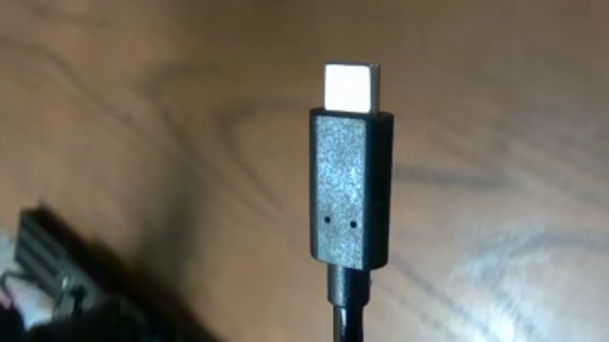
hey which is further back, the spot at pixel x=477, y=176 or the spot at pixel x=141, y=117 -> spot at pixel x=141, y=117
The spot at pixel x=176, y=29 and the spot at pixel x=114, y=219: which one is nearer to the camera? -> spot at pixel x=176, y=29
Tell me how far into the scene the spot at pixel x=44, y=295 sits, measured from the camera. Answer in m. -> 0.516
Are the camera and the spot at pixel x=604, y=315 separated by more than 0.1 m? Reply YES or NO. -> YES
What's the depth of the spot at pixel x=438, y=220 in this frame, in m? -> 0.293
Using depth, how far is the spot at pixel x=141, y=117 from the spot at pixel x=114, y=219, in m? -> 0.099
